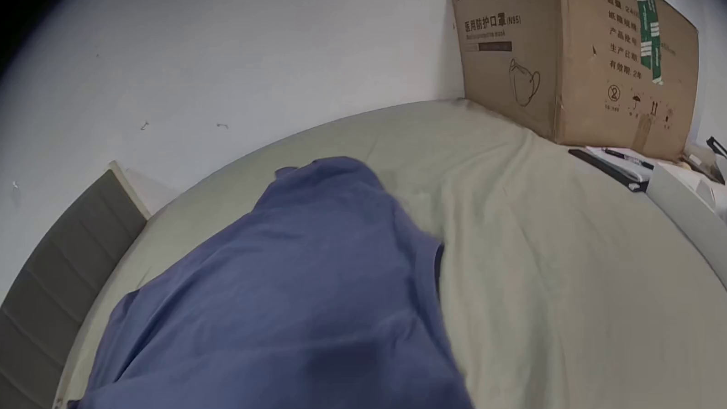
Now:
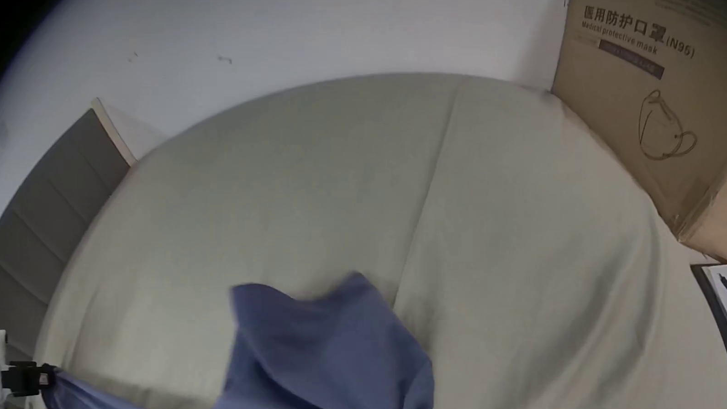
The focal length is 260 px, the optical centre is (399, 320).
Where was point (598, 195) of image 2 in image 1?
[477, 136]
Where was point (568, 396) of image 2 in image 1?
[447, 197]
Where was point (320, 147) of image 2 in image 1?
[304, 160]
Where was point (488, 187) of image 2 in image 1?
[399, 149]
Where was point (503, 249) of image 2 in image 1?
[406, 165]
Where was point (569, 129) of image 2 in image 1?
[467, 113]
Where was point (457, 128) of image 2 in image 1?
[384, 133]
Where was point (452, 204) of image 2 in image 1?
[378, 160]
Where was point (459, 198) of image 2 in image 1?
[383, 157]
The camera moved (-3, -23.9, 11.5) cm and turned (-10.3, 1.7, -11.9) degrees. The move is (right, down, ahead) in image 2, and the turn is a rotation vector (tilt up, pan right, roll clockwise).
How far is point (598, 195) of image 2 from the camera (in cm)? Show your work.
Match in image 1: (477, 136)
Lens distortion: too large to triangulate
Depth ≈ 24.3 cm
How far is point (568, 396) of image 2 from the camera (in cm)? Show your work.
Match in image 1: (447, 197)
Lens distortion: too large to triangulate
Depth ≈ 15.1 cm
